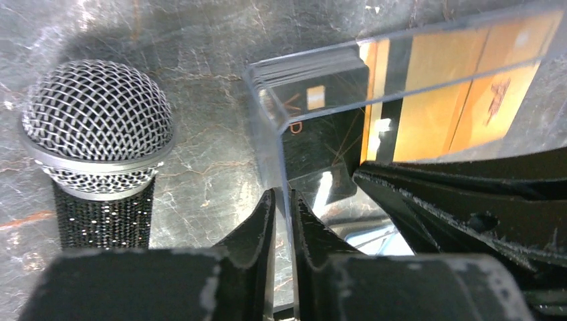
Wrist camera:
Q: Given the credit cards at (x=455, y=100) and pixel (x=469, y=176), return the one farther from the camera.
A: The credit cards at (x=455, y=100) is farther.
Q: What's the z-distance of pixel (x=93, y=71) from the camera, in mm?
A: Roughly 101 mm.
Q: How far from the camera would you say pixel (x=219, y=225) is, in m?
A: The depth is 0.205 m.
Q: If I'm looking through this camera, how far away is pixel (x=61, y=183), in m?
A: 0.105 m, roughly.
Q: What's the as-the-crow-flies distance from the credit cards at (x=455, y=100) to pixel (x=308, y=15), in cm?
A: That's roughly 10.9 cm.
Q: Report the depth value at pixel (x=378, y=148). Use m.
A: Close to 0.177 m.
